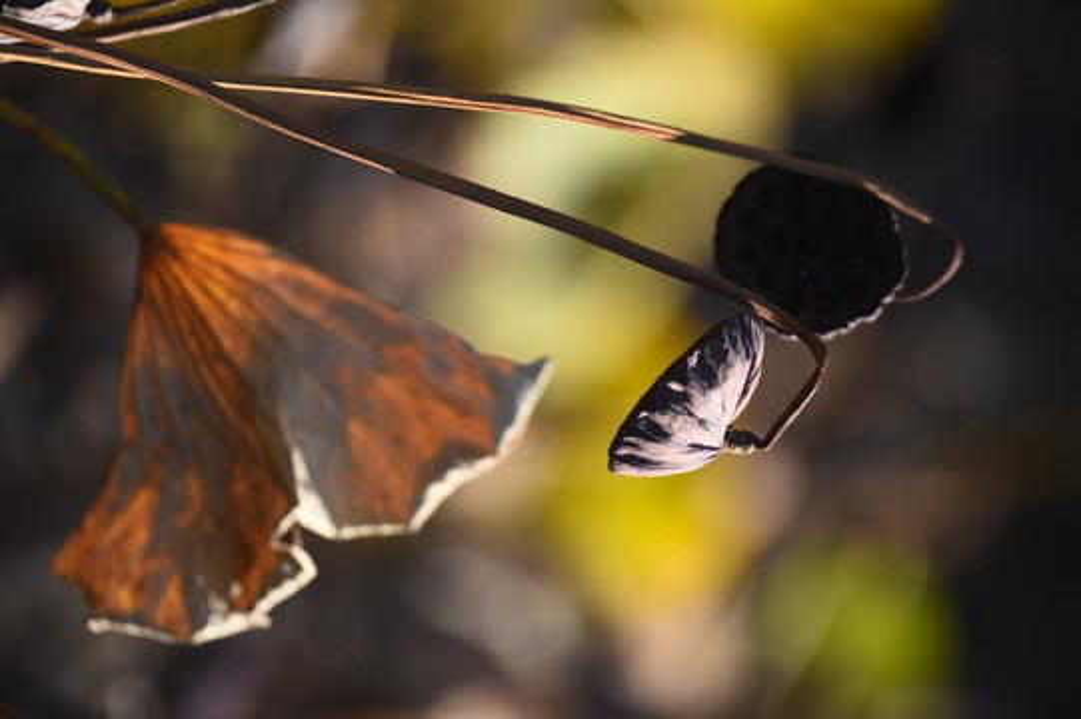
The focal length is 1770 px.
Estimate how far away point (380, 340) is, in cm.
83.2
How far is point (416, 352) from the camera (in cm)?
82.9
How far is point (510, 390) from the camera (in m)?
0.826
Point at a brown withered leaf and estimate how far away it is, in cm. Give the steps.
Pixel: (270, 432)
Edges: (58, 572), (442, 328)
Apparent size = √((442 − 58)² + (572 − 328)²) = 455 px
Actual size ≈ 21.3 cm
Distance from the camera = focal length × actual size / apparent size = 1770 × 21.3 / 455 = 82.9 cm
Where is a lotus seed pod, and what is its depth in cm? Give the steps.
Pixel: (812, 248)
Edges: (722, 208), (900, 286)
Apparent size = √((900 − 722)² + (286 − 208)²) = 194 px
Actual size ≈ 8.0 cm
Distance from the camera = focal length × actual size / apparent size = 1770 × 8.0 / 194 = 73.0 cm
